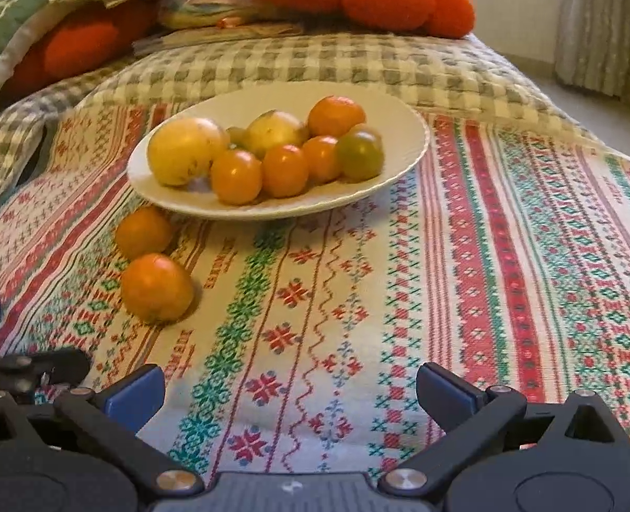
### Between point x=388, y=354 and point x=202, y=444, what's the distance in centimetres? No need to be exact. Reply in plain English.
The distance from point x=388, y=354 to point x=202, y=444 is 9 cm.

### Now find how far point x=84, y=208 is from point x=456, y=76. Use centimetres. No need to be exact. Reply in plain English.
Point x=456, y=76 and point x=84, y=208 are 37 cm apart.

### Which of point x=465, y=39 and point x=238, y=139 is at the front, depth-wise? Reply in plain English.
Looking at point x=465, y=39 and point x=238, y=139, the camera sits closer to point x=238, y=139.

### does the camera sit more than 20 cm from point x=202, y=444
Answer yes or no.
no

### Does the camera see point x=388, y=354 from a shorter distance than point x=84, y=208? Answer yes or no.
yes

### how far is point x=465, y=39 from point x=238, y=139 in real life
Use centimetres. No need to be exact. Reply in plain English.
Point x=465, y=39 lies at a distance from point x=238, y=139 of about 40 cm.

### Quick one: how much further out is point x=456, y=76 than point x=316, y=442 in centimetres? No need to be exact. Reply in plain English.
The difference in camera distance, point x=456, y=76 minus point x=316, y=442, is 19 cm.

